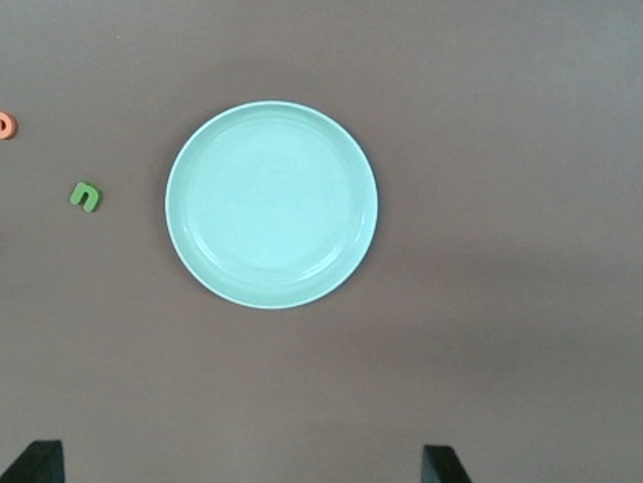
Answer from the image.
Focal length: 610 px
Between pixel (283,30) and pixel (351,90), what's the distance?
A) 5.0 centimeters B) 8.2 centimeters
B) 8.2 centimeters
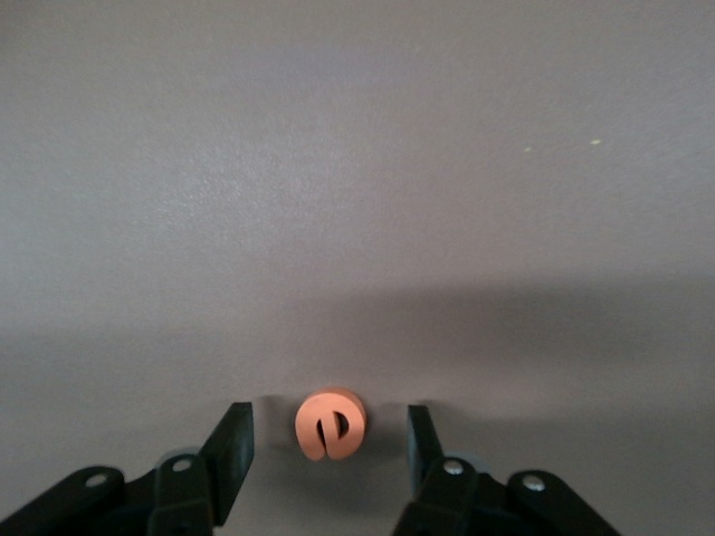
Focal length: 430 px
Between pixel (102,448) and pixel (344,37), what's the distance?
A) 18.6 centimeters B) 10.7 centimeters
A) 18.6 centimeters
